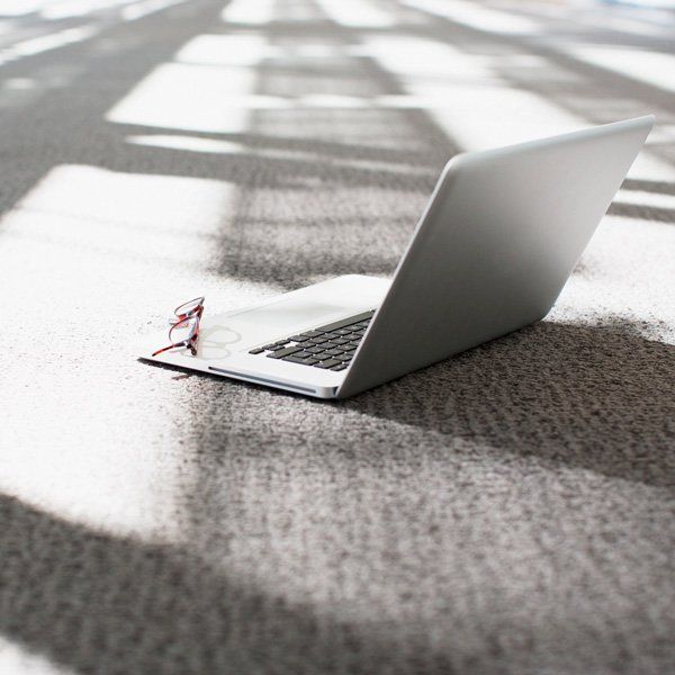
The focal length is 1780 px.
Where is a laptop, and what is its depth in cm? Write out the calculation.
Pixel: (435, 278)
Edges: (147, 359), (651, 125)
Size in the image = sqrt((651 - 147)^2 + (359 - 125)^2) = 556 px
Physical size ≈ 50.6 cm
Distance from the camera = focal length * physical size / size in the image = 1780 * 50.6 / 556 = 162.0 cm
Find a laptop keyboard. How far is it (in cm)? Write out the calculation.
Pixel: (321, 344)
Edges: (250, 353), (365, 332)
Size in the image = sqrt((365 - 250)^2 + (353 - 332)^2) = 117 px
Physical size ≈ 10.9 cm
Distance from the camera = focal length * physical size / size in the image = 1780 * 10.9 / 117 = 165.8 cm
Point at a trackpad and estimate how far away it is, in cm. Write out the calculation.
Pixel: (293, 313)
Edges: (232, 318), (353, 307)
Size in the image = sqrt((353 - 232)^2 + (318 - 307)^2) = 121 px
Physical size ≈ 12.1 cm
Distance from the camera = focal length * physical size / size in the image = 1780 * 12.1 / 121 = 178.0 cm
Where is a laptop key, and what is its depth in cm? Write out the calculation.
Pixel: (347, 322)
Edges: (317, 330), (374, 312)
Size in the image = sqrt((374 - 317)^2 + (330 - 312)^2) = 60 px
Physical size ≈ 5.7 cm
Distance from the camera = focal length * physical size / size in the image = 1780 * 5.7 / 60 = 169.1 cm
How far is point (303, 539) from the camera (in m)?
1.36
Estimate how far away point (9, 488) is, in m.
1.43
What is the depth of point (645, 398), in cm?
163.2
